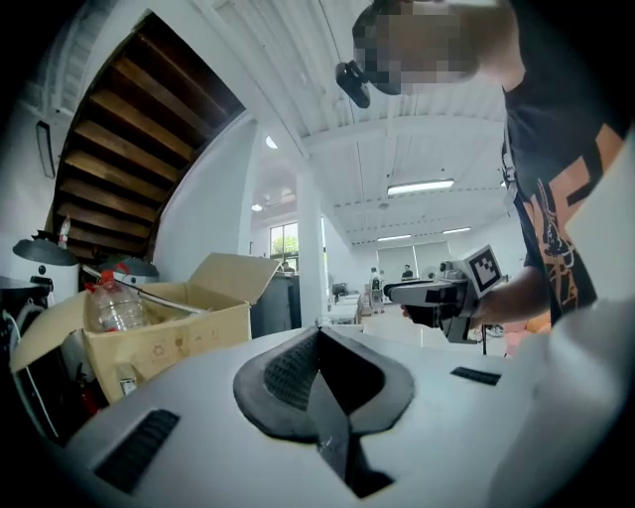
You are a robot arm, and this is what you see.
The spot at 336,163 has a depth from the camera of 201 centimetres.
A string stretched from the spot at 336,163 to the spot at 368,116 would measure 81 centimetres.
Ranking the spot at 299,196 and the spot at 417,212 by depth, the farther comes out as the spot at 417,212.
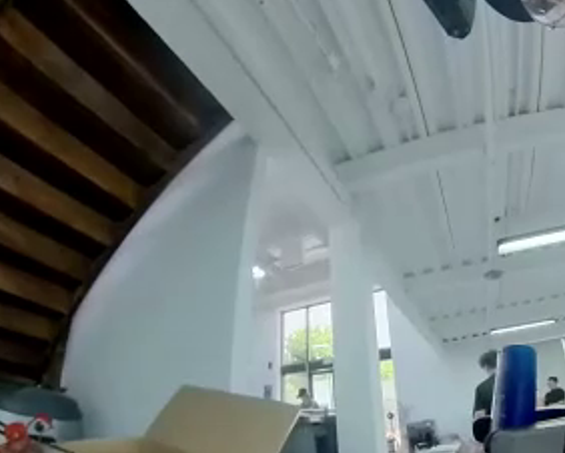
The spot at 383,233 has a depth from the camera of 266 centimetres.
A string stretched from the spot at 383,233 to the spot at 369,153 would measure 92 centimetres.
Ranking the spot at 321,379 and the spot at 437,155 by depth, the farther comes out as the spot at 321,379.
